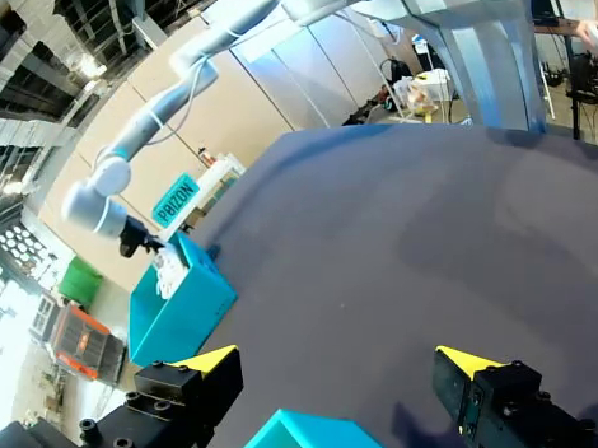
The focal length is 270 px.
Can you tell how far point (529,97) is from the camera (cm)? 56 centimetres
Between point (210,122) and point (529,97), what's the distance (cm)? 226 centimetres
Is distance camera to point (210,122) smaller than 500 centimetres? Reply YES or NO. YES
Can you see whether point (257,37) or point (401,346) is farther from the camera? Point (257,37)
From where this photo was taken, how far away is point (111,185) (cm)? 57 centimetres
